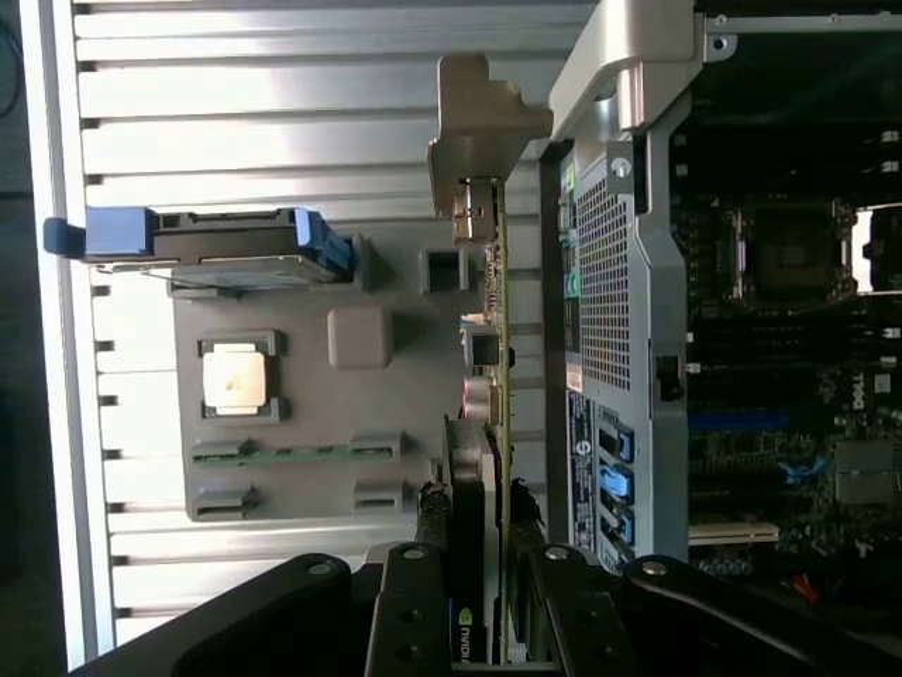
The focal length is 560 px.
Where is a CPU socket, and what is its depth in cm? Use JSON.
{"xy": [794, 246], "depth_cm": 39.1}
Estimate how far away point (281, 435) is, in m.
0.40
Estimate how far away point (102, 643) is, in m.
0.41
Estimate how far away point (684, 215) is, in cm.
38.8
